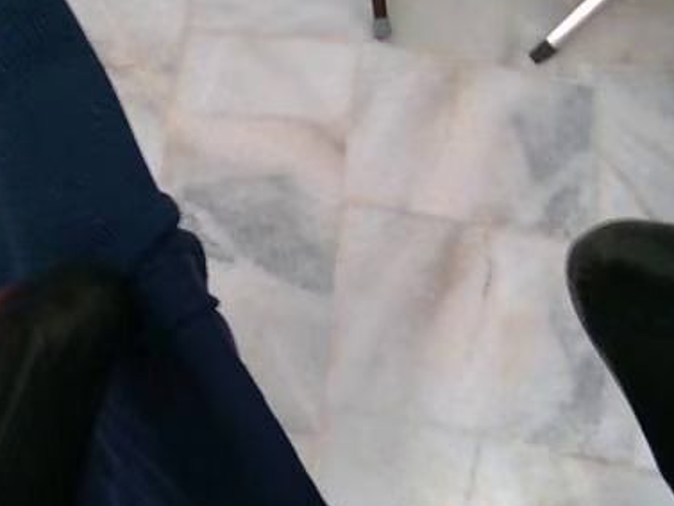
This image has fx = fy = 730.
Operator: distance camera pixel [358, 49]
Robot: approx. 41.2 in
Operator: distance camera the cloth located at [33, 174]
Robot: approx. 3.6 in
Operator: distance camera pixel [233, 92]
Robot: approx. 39.0 in
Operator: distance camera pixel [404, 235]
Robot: approx. 37.7 in
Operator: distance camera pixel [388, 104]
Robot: approx. 40.3 in
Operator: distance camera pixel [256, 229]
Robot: approx. 36.5 in
